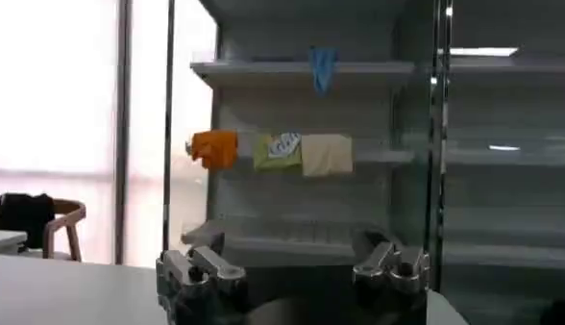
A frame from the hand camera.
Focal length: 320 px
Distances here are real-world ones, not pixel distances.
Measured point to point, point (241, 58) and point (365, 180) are 890 millimetres apart.
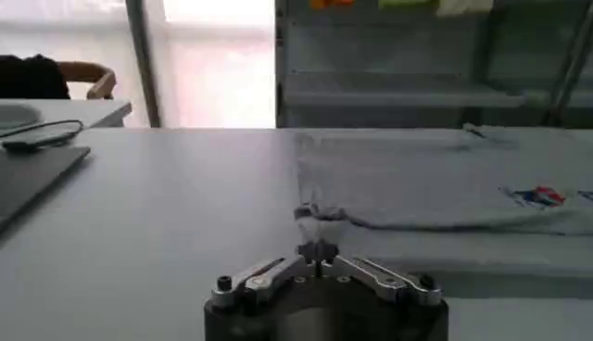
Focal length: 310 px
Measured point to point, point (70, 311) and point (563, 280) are 378 millimetres apart.
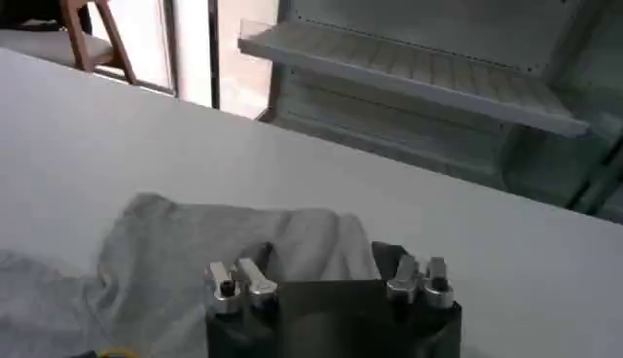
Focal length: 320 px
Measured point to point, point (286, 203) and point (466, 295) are 151 millimetres apart.
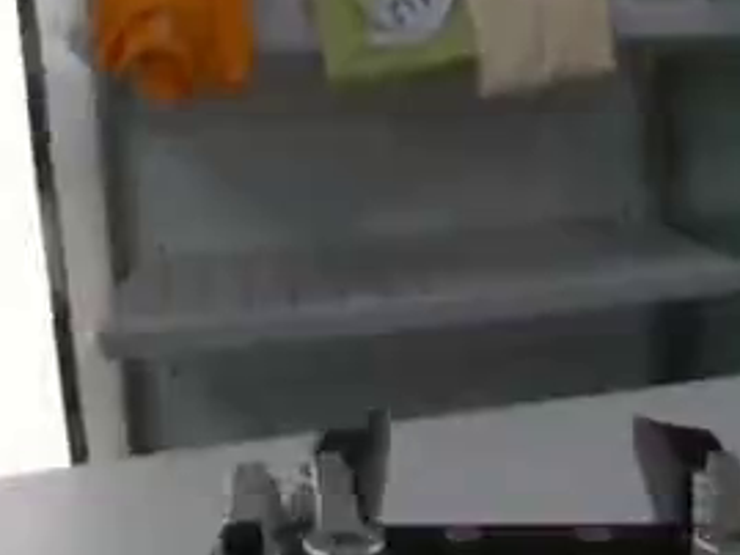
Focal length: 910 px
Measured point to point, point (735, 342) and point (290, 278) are 781 millimetres apart.
